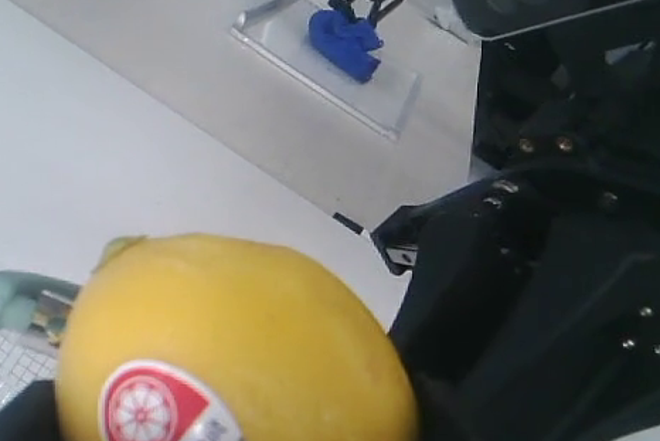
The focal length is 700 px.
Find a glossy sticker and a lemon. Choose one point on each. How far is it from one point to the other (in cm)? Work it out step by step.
Glossy sticker: at (170, 431), depth ≈ 9.3 cm
Lemon: at (261, 360), depth ≈ 9.4 cm
Difference in the image plane ≈ 1.5 cm
Depth difference = 9.4 - 9.3 = 0.1 cm
Straight-line distance = √(difference in the image plane² + depth difference²) = √(1.5² + 0.1²) = 1.5 cm
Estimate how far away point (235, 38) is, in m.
1.036
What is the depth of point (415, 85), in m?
1.320
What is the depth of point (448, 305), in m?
0.177
